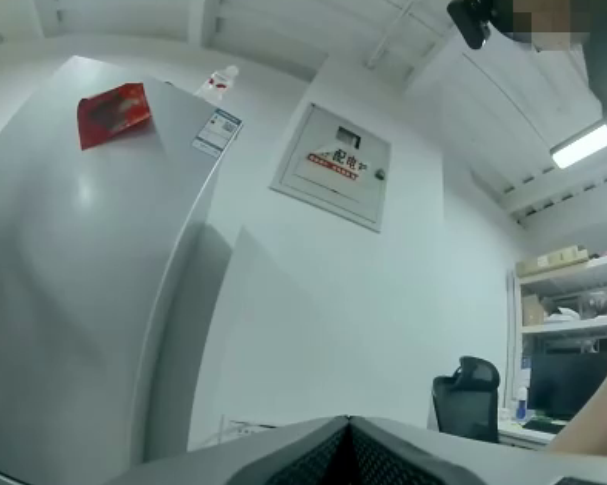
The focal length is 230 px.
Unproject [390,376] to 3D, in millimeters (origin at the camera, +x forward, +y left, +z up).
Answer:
(712, -309, -484)

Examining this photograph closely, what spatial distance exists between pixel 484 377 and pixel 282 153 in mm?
1363

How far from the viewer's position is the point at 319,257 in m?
0.817

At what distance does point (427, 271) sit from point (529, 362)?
4.047 ft

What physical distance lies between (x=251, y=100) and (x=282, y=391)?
144.3cm

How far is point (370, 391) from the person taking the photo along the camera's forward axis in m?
0.672

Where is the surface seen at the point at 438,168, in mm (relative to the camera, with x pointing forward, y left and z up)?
(1251, -767, 473)

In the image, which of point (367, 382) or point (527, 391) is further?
point (527, 391)

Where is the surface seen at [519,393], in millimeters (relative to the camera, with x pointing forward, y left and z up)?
(832, -1304, -864)

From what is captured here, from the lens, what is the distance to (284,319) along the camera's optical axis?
704mm

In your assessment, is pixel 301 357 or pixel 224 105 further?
pixel 224 105

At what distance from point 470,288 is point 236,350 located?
145.9cm

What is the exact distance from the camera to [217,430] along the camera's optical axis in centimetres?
52.6

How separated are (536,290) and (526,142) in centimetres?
125.9

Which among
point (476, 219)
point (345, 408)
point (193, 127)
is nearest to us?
point (193, 127)

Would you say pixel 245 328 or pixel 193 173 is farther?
pixel 245 328

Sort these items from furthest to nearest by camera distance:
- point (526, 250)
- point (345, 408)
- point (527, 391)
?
1. point (526, 250)
2. point (527, 391)
3. point (345, 408)

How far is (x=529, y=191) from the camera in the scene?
5.317 ft

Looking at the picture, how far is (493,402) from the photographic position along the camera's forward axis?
0.745 meters

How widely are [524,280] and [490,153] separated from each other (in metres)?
1.131

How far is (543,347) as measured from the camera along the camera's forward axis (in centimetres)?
126.3

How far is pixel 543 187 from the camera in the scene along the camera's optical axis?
149.2cm

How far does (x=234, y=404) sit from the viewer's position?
1.866 feet
